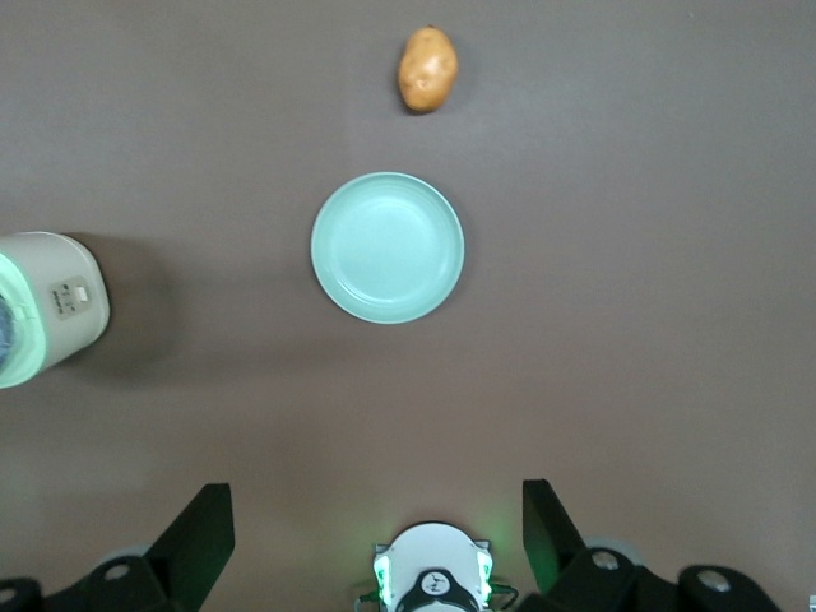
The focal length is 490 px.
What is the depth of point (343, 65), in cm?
60.9
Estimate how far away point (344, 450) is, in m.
0.741
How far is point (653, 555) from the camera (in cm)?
80.4
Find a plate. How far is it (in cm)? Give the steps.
Location: (386, 232)
Opposite edges: (311, 247), (463, 247)
Apparent size = 463 - 311 = 152 px
True size ≈ 19.8 cm
Depth = focal length × true size / apparent size = 490 × 19.8 / 152 = 63.8 cm
